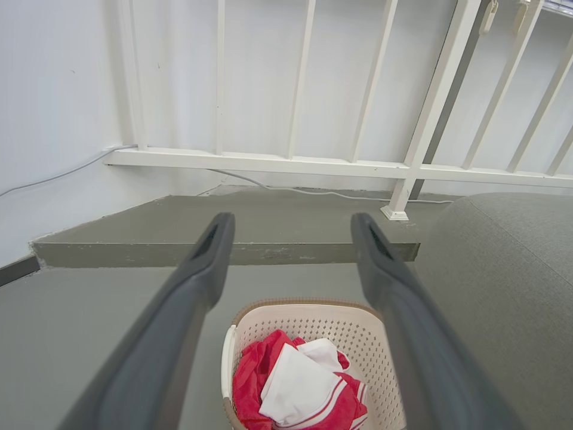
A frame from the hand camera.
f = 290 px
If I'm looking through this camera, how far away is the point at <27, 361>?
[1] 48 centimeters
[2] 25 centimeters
[1]

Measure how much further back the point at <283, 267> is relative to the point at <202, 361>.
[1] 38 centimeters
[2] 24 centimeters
[2]

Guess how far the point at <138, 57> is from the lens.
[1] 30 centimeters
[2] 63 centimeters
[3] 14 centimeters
[2]

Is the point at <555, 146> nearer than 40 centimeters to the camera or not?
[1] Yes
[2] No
[2]

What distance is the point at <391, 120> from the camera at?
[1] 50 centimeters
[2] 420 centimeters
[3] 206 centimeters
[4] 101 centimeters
[4]

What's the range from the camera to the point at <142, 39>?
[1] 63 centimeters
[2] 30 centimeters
[1]

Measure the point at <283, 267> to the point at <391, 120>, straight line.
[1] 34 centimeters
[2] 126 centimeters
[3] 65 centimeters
[3]

